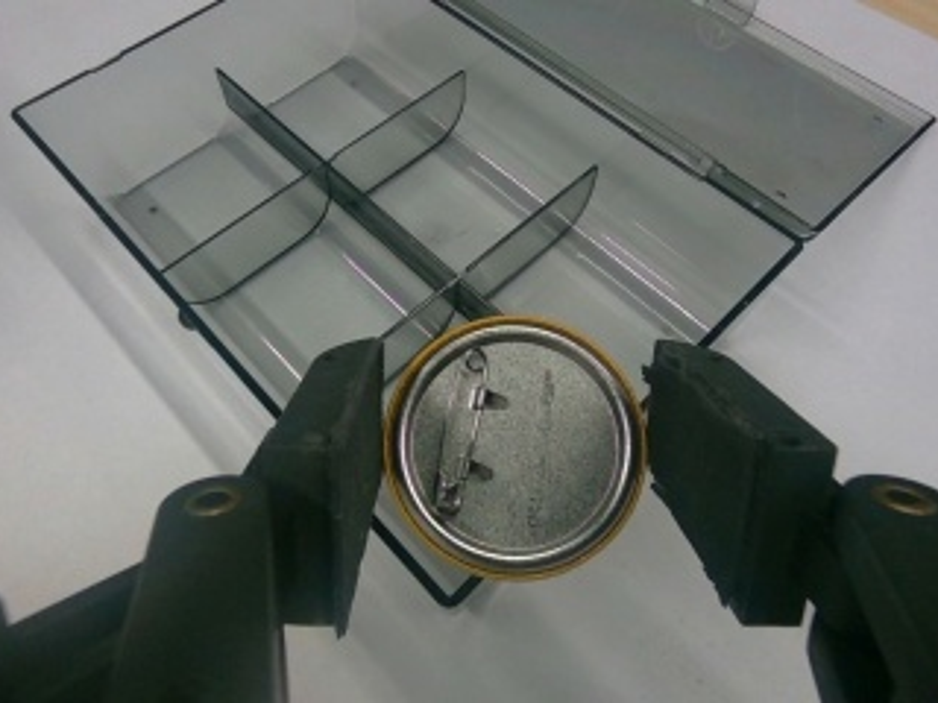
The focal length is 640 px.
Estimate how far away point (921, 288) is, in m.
0.202
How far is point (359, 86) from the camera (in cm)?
24.3
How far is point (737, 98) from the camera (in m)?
0.238
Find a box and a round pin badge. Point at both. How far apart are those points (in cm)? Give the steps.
Box: at (323, 188), depth: about 20.1 cm
Round pin badge: at (514, 446), depth: about 9.7 cm
Offset across the image: about 8.3 cm
Depth offset = 20.1 - 9.7 = 10.4 cm
Distance = sqrt(offset across the image^2 + depth offset^2) = sqrt(8.3^2 + 10.4^2) = 13.3 cm
